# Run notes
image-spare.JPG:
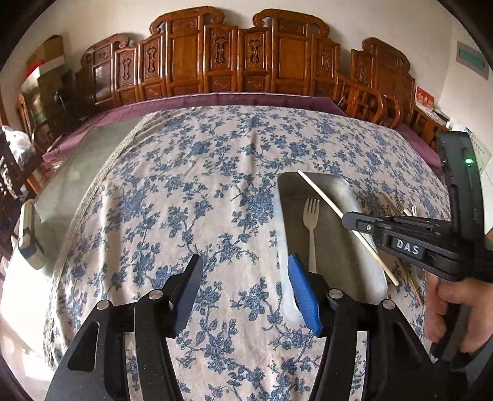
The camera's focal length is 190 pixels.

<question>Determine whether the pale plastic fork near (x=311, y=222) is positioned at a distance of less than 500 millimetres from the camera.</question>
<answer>yes</answer>
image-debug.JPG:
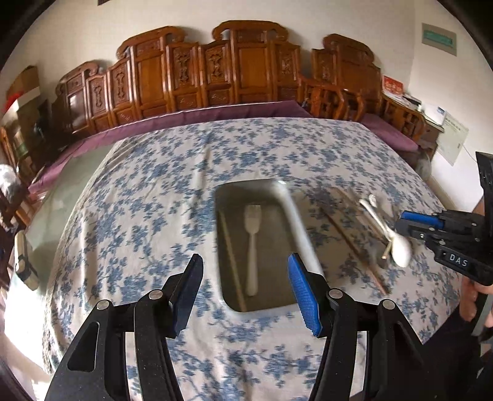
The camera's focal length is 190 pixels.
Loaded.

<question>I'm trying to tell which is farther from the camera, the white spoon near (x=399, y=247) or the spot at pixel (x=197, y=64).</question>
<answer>the spot at pixel (x=197, y=64)</answer>
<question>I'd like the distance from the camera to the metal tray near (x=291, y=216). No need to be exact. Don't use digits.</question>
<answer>three hundred two millimetres</answer>
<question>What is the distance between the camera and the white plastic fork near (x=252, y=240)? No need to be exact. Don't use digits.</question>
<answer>two hundred ninety-nine millimetres</answer>
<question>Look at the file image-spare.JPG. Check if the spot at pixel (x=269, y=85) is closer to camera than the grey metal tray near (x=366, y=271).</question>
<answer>no</answer>
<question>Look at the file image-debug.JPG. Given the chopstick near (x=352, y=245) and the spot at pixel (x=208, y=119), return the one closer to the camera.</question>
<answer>the chopstick near (x=352, y=245)</answer>
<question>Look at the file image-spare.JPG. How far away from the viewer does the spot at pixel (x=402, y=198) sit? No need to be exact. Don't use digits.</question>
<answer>three hundred thirty-five millimetres</answer>
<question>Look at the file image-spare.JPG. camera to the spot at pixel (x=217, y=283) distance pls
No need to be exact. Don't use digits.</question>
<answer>two hundred twenty-four millimetres</answer>
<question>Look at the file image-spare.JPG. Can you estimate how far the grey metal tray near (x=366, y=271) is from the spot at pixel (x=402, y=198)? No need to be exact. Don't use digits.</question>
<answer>two hundred sixty-seven millimetres</answer>
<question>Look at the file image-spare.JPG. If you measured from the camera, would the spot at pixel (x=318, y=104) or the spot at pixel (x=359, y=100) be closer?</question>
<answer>the spot at pixel (x=359, y=100)</answer>
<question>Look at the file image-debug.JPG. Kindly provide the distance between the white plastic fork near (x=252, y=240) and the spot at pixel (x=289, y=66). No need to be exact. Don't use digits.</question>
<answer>one thousand three hundred eleven millimetres</answer>
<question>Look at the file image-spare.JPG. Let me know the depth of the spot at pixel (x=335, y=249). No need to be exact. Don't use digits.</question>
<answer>two hundred fifty-five millimetres</answer>
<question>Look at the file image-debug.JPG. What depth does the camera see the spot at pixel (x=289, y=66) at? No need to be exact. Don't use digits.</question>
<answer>one thousand twenty-nine millimetres</answer>
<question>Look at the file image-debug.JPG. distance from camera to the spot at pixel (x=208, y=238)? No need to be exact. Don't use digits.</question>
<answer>three hundred five millimetres</answer>
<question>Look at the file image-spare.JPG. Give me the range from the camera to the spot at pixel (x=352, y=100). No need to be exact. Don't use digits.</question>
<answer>eight hundred forty-four millimetres</answer>
